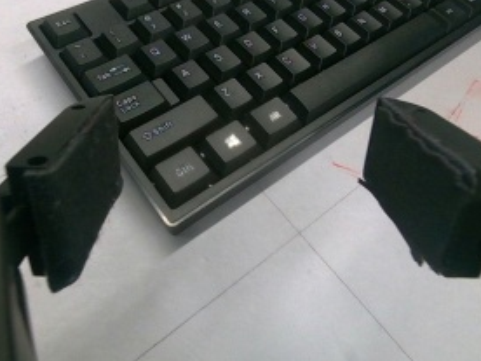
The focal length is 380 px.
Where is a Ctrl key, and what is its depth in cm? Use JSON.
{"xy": [183, 177], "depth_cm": 14.5}
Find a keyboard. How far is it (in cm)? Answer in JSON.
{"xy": [241, 49], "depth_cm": 18.4}
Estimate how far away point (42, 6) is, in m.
0.217
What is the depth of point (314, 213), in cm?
16.1
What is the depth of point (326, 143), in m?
0.182
